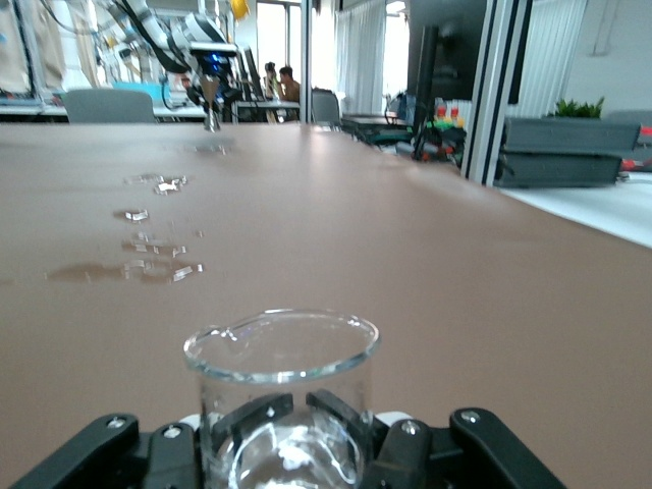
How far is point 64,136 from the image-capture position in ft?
3.81

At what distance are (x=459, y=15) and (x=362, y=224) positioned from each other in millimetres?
882

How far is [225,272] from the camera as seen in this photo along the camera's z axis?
34.2cm

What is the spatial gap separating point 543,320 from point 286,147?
0.89 metres

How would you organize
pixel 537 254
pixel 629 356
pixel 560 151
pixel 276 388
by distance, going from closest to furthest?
pixel 276 388 < pixel 629 356 < pixel 537 254 < pixel 560 151

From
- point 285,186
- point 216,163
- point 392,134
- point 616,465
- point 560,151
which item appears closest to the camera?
point 616,465

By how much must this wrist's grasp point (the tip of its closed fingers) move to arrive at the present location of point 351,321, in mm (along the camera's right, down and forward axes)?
(24, -17, 62)

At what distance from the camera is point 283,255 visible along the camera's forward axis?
383 mm

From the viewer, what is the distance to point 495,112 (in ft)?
2.04

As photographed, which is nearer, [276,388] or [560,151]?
[276,388]

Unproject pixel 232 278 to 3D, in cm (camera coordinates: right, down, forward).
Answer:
(-8.0, 2.7, 33.2)

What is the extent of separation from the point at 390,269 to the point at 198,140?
0.95 meters

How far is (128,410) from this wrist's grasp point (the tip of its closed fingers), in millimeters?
96

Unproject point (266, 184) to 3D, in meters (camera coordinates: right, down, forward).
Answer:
(-0.102, -0.101, 0.649)

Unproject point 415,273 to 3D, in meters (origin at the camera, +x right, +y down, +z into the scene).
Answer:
(0.077, 0.024, 0.351)

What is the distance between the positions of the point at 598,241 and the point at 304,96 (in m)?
1.41

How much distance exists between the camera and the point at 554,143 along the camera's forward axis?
0.71 m

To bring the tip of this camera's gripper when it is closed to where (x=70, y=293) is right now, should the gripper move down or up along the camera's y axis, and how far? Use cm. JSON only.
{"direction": "up", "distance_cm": 2.3}

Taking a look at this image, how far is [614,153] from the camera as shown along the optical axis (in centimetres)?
72.0

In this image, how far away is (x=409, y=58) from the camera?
131.0 cm

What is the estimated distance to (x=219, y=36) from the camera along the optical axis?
944 mm

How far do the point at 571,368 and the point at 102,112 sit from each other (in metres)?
2.58

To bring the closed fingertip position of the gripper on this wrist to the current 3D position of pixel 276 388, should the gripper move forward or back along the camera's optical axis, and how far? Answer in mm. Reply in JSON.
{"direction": "back", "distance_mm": 59}

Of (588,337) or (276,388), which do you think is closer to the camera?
(276,388)

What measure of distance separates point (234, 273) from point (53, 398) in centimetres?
16.3

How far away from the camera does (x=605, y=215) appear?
56.7 cm

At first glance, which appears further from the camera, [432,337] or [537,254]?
[537,254]
